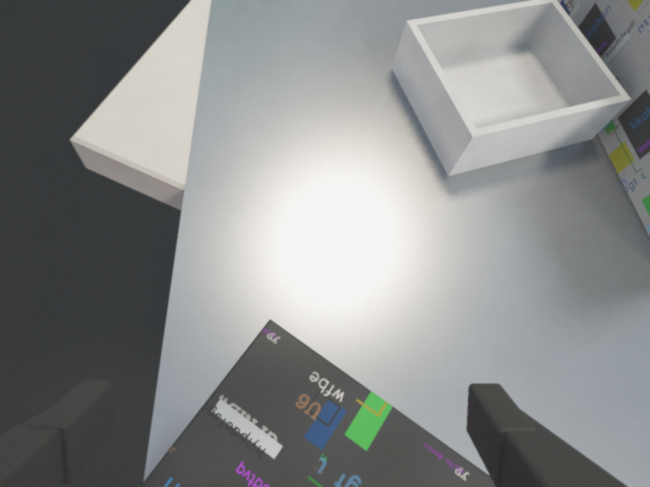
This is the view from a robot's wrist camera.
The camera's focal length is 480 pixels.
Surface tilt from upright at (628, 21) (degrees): 0
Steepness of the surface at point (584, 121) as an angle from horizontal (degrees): 90
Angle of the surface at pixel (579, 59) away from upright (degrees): 0
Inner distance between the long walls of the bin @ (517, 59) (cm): 7.1
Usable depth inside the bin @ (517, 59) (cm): 3.0
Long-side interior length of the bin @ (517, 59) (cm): 8.8
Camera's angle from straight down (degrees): 26
